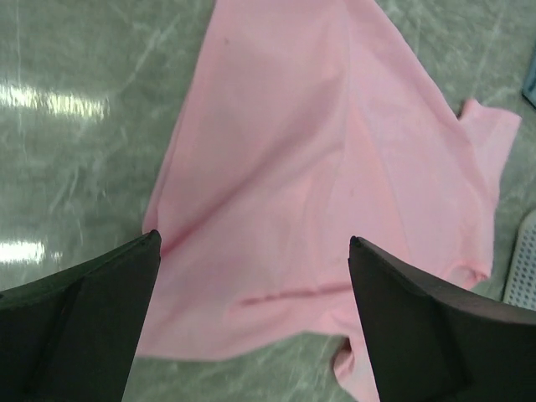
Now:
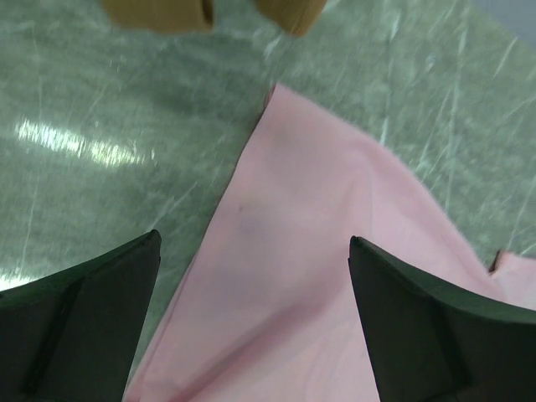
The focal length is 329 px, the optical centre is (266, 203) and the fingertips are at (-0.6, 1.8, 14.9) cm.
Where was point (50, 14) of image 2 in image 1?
out of view
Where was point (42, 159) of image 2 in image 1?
out of view
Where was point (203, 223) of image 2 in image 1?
[192, 59]
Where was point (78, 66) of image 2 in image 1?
out of view
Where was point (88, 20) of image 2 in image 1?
out of view
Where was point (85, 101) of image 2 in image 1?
out of view
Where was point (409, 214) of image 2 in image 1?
[382, 59]
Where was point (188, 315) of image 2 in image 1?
[190, 150]
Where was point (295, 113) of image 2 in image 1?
out of view
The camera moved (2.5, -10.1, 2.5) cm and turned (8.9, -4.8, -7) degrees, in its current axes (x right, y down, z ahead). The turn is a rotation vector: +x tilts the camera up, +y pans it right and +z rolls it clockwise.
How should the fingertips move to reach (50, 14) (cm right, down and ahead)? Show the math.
Match in image 1: out of view, so can't triangulate
Depth ~ 22.0 cm
Right of the camera ~ -14.7 cm
Down from the camera ~ -12.8 cm
Offset = (right, down, depth) - fingertips = (-14.7, -12.8, 22.0) - (-0.6, 1.8, 14.9) = (-14.1, -14.6, 7.1) cm
Is that point where the fingertips would close? no
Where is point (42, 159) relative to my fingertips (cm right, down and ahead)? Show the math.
Match in image 1: out of view, so can't triangulate
Depth ~ 22.4 cm
Right of the camera ~ -15.5 cm
Down from the camera ~ -3.0 cm
Offset = (right, down, depth) - fingertips = (-15.5, -3.0, 22.4) - (-0.6, 1.8, 14.9) = (-14.9, -4.8, 7.5) cm
Is that point where the fingertips would close? no
